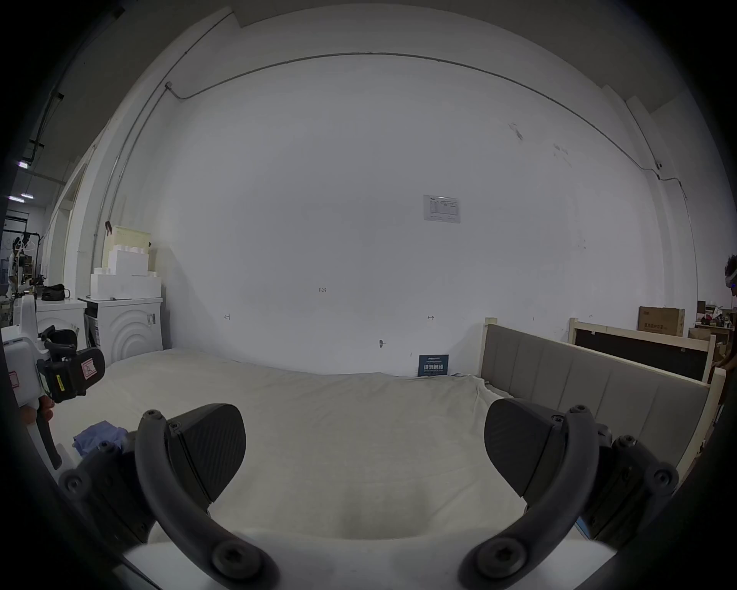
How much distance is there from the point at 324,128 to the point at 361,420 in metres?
1.663

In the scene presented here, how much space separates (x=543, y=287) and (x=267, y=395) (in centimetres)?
170.6

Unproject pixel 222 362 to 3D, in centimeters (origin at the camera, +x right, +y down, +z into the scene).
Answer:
(-86.7, 39.1, 106.3)

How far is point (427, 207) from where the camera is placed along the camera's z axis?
3.865ft

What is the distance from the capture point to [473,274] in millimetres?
1177

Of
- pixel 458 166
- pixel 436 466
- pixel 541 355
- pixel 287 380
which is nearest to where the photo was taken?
pixel 436 466

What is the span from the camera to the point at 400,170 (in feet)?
3.859

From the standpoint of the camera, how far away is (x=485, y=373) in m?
1.004

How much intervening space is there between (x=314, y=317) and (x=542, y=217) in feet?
5.471

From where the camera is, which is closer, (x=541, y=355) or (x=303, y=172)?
(x=541, y=355)

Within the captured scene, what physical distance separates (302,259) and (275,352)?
57.1 cm

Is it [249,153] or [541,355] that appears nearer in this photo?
[541,355]

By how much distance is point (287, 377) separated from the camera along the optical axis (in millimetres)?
1012

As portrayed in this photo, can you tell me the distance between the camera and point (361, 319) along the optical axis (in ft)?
3.903

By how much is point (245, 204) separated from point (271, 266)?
0.479m

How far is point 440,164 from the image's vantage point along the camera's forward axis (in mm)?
1171

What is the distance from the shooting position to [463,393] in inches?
33.62

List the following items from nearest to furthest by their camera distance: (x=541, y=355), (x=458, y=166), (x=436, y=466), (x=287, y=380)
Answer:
1. (x=436, y=466)
2. (x=541, y=355)
3. (x=287, y=380)
4. (x=458, y=166)

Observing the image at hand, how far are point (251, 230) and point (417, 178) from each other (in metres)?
1.069

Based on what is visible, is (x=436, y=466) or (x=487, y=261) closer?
(x=436, y=466)

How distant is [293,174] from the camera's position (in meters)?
1.188

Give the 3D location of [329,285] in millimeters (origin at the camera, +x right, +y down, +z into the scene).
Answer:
(-216, -54, 1192)

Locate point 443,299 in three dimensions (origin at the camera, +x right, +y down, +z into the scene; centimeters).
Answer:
(42.0, 1.9, 118.2)
